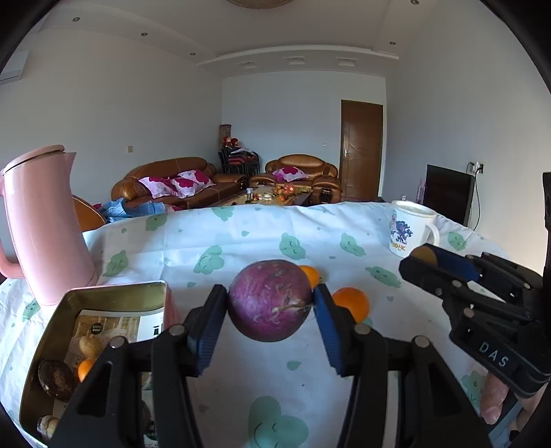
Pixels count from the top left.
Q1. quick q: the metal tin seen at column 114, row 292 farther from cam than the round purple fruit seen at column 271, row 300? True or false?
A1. True.

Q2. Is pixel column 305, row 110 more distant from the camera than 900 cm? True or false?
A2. False.

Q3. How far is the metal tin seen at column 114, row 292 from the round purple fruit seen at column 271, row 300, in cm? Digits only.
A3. 20.7

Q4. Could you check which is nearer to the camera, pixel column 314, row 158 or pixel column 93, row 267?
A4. pixel column 93, row 267

